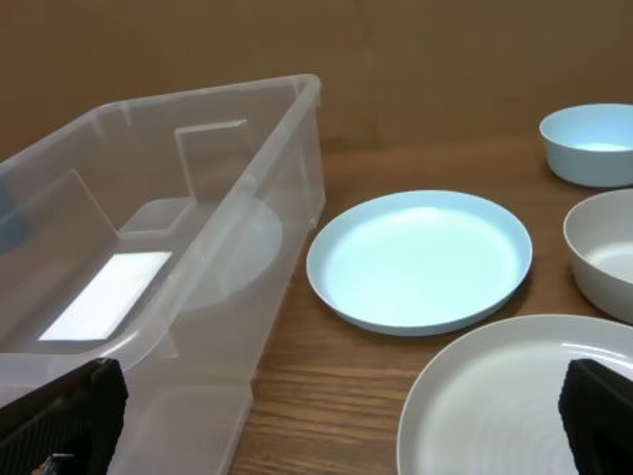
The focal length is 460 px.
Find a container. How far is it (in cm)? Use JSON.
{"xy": [168, 192], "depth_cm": 58.2}
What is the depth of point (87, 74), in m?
0.650
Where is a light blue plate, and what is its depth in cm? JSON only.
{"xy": [417, 263], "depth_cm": 40.2}
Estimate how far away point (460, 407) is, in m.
0.276
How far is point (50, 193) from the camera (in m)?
0.455
